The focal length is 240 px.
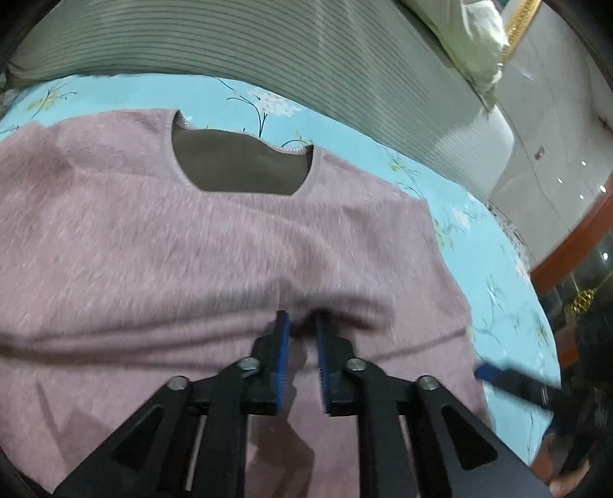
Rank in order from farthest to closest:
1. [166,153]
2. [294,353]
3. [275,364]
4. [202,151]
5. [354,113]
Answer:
[354,113] > [202,151] > [166,153] > [294,353] > [275,364]

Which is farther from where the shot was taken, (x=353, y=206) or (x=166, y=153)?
(x=353, y=206)

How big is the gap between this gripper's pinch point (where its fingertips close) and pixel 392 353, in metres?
0.093

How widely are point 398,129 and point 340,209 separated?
29.7cm

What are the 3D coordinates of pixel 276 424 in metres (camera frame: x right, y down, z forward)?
(-0.015, 0.098, 0.113)

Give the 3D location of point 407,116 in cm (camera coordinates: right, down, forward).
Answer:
(20.9, -27.7, 37.5)

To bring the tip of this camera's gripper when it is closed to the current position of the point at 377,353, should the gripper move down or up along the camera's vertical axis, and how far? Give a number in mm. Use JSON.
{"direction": "down", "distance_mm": 39}

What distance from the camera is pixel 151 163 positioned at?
0.519 ft

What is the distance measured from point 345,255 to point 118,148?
225 mm

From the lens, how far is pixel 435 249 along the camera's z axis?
0.272 meters

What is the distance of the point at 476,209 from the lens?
50.7 centimetres

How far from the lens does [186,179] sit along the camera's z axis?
172 millimetres

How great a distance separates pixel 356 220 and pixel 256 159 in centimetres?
12.1

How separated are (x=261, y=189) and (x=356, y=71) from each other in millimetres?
280

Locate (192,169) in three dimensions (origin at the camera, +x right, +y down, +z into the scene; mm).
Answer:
(-96, -77, 183)

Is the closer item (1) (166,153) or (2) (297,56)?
(1) (166,153)

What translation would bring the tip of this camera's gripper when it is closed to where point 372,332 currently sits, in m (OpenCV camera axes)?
(0.056, 0.024, 0.042)

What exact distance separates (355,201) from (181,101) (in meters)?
0.240

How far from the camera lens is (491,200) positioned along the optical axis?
3.371 feet

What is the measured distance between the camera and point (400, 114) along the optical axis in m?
0.369

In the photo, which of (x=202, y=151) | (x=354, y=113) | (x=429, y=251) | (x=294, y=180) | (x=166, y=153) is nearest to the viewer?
(x=166, y=153)

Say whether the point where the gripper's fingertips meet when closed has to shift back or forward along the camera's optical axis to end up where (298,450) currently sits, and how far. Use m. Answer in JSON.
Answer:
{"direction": "back", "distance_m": 0.022}

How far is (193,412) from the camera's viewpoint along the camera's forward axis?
60 millimetres

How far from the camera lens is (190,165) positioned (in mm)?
183

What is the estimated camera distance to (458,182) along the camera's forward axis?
0.552 m

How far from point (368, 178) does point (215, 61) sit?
0.918 feet

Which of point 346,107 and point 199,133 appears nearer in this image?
point 199,133
